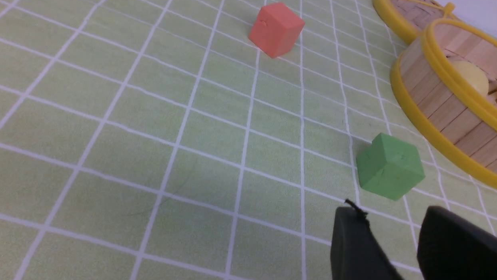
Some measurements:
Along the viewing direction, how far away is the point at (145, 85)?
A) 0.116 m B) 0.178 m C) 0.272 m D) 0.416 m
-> C) 0.272 m
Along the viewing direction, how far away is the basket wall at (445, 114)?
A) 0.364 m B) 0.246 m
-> A) 0.364 m
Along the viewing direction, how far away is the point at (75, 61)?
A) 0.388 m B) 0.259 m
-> B) 0.259 m
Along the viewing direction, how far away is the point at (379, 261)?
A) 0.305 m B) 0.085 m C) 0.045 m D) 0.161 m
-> B) 0.085 m
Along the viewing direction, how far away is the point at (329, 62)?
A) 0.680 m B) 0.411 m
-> B) 0.411 m
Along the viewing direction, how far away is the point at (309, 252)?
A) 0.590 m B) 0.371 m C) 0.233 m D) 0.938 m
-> C) 0.233 m
